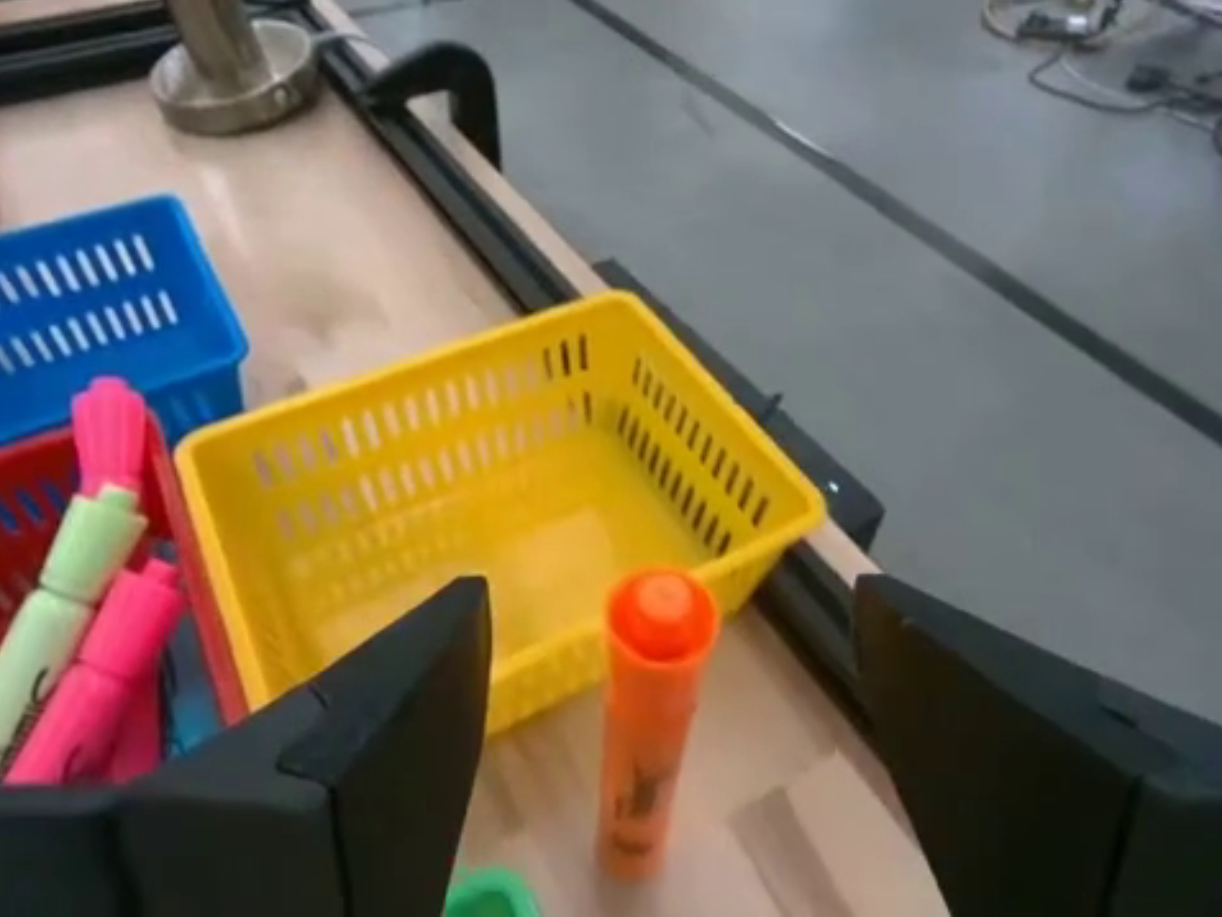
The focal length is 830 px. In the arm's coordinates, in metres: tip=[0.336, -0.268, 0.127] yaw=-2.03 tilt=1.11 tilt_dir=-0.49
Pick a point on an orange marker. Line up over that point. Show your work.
Orange marker: at (646, 726)
Spot straight below the gripper: (650, 697)
Error right in the picture: about 0.002 m
Error up in the picture: about 0.005 m (as if seen from straight overhead; perspective puts the point's pixel below the landing spot)
Picture right, in the arm's axes = (cos(yaw), sin(yaw)) = (cos(-2.03), sin(-2.03)) = (-0.443, -0.896)
Picture up, in the arm's axes = (-sin(yaw), cos(yaw)) = (0.896, -0.443)
Move = error right * picture right + error up * picture up = 0.002 * (-0.443, -0.896) + 0.005 * (0.896, -0.443) = (0.004, -0.004) m
New position = tip + move = (0.336, -0.268) + (0.004, -0.004) = (0.340, -0.272) m
Distance to move = sqrt(0.004^2 + (-0.004)^2) = 0.006 m
Lined up to begin with (within 0.02 m)? 0.006 < 0.02, so yes
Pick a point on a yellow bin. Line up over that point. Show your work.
Yellow bin: at (490, 511)
Spot straight below the gripper: (650, 697)
Error right in the picture: about -0.039 m
Error up in the picture: about 0.124 m
Picture right, in the arm's axes = (cos(yaw), sin(yaw)) = (cos(-2.03), sin(-2.03)) = (-0.443, -0.896)
Picture up, in the arm's axes = (-sin(yaw), cos(yaw)) = (0.896, -0.443)
Move = error right * picture right + error up * picture up = -0.039 * (-0.443, -0.896) + 0.124 * (0.896, -0.443) = (0.128, -0.020) m
New position = tip + move = (0.336, -0.268) + (0.128, -0.020) = (0.464, -0.288) m
Distance to move = sqrt(0.128^2 + (-0.020)^2) = 0.130 m
Lined up to begin with (within 0.02 m)? 0.130 >= 0.02, so no
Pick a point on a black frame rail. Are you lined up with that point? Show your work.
Black frame rail: at (485, 224)
Spot straight below the gripper: (650, 697)
Error right in the picture: about -0.054 m
Error up in the picture: about 0.286 m
Picture right, in the arm's axes = (cos(yaw), sin(yaw)) = (cos(-2.03), sin(-2.03)) = (-0.443, -0.896)
Picture up, in the arm's axes = (-sin(yaw), cos(yaw)) = (0.896, -0.443)
Move = error right * picture right + error up * picture up = -0.054 * (-0.443, -0.896) + 0.286 * (0.896, -0.443) = (0.280, -0.078) m
New position = tip + move = (0.336, -0.268) + (0.280, -0.078) = (0.616, -0.346) m
Distance to move = sqrt(0.280^2 + (-0.078)^2) = 0.291 m
Lined up (within 0.02 m)? 0.291 >= 0.02, so no
